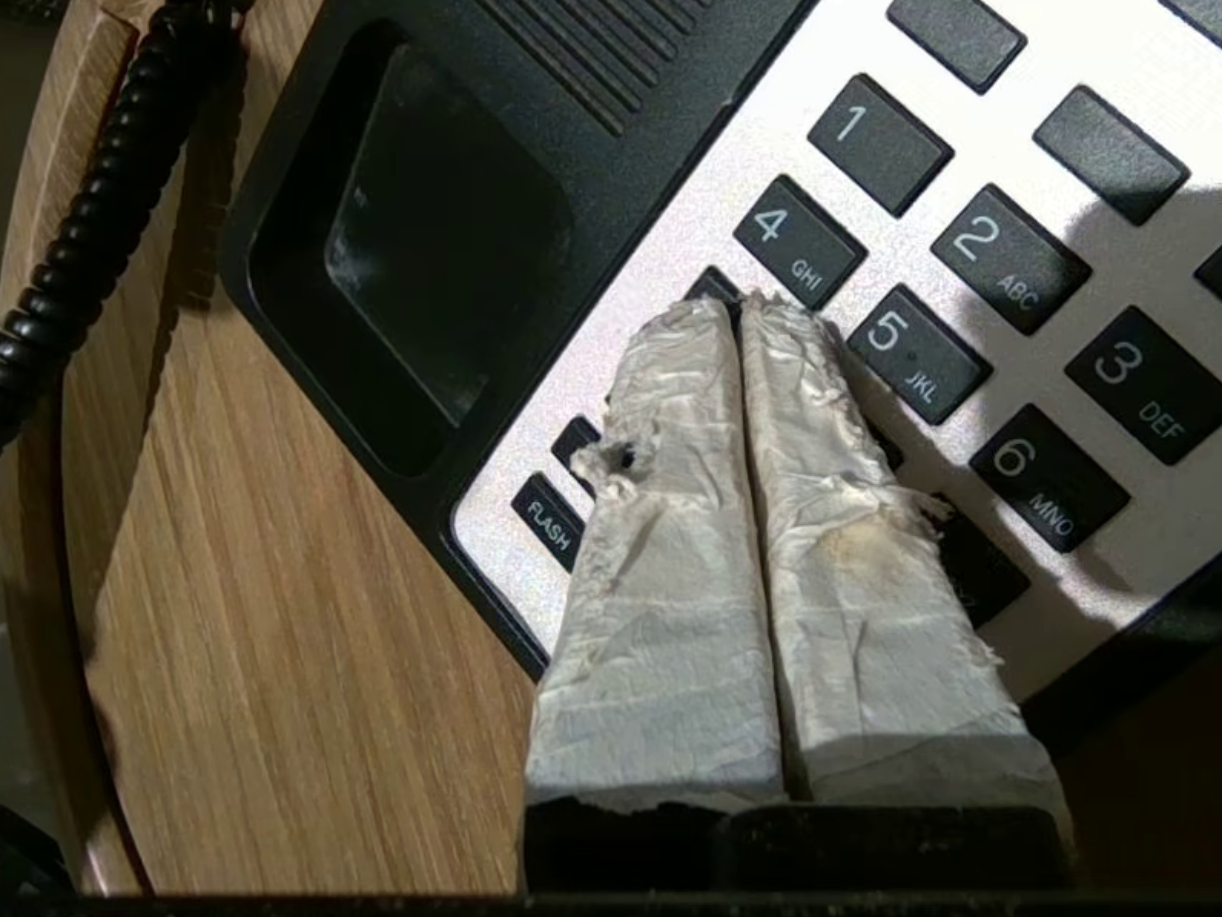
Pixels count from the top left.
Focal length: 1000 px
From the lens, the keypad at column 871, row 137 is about twelve centimetres away.
